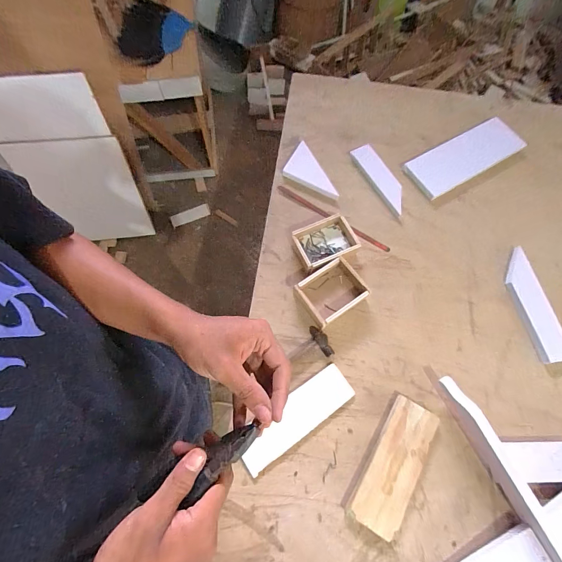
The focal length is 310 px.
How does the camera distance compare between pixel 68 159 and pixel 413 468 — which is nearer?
pixel 413 468

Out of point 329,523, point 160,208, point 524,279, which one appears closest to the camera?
point 329,523

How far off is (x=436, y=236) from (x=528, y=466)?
1.577 ft

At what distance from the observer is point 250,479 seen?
54.0 centimetres

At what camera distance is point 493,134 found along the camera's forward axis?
0.804m

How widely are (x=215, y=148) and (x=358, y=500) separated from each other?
1.620 metres

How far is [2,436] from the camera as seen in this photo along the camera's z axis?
212 millimetres

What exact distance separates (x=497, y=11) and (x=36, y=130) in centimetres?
245.7

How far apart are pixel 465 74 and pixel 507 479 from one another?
196.5cm

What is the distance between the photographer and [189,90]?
1.177m

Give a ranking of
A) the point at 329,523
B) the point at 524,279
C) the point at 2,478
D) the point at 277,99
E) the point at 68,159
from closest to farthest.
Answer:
the point at 2,478 → the point at 329,523 → the point at 524,279 → the point at 68,159 → the point at 277,99

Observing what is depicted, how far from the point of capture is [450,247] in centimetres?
71.4

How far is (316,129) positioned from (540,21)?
6.605ft

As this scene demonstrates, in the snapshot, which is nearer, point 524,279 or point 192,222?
point 524,279

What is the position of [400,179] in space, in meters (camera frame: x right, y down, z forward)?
(0.300, -0.254, 0.765)

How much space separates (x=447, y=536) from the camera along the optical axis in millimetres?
524

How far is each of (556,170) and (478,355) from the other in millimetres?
567

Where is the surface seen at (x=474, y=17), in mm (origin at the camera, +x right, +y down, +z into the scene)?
(1084, -1478, 1715)

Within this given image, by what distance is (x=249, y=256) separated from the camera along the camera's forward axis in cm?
159.4

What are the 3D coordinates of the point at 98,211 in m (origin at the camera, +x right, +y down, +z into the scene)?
(-0.861, -0.327, 1.442)

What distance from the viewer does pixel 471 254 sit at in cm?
71.1

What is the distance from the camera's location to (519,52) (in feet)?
5.714

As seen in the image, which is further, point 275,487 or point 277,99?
point 277,99
